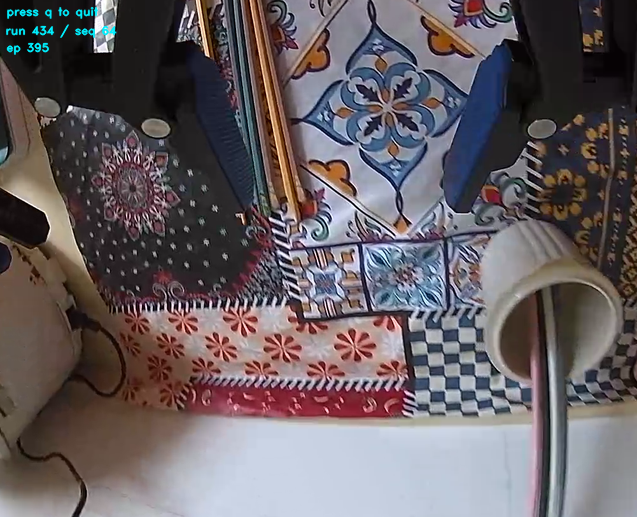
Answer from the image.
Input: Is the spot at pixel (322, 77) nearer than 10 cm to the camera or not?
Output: no
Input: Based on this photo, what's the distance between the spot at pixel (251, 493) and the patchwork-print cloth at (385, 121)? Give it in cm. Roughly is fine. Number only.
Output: 32
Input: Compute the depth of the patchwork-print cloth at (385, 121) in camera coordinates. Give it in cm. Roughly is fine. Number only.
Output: 27
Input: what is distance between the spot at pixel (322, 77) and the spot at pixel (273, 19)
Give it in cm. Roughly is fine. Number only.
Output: 6
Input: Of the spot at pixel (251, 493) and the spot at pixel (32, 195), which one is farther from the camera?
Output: spot at pixel (32, 195)
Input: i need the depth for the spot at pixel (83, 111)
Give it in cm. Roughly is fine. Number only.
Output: 32
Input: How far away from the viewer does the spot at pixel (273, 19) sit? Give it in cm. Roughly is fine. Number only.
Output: 25
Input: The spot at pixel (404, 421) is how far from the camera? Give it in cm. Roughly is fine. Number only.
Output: 33
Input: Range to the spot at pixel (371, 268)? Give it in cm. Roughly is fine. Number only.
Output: 31
